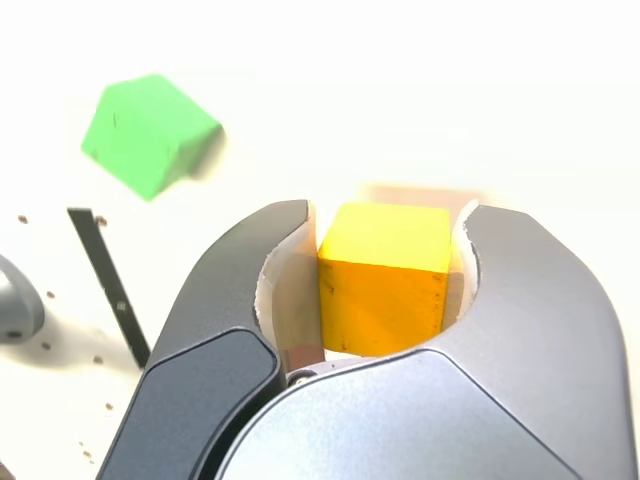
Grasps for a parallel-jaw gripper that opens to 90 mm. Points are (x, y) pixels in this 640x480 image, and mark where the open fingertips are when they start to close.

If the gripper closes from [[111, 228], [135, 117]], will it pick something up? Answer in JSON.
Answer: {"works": false, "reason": "finger_hits_object"}

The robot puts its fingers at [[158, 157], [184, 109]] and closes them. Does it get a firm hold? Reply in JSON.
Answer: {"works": false, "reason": "too_narrow"}

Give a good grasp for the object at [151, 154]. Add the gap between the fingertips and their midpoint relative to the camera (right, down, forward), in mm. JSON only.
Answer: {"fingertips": [[95, 73], [225, 193]], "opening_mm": 83, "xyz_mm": [-78, -53, 197]}

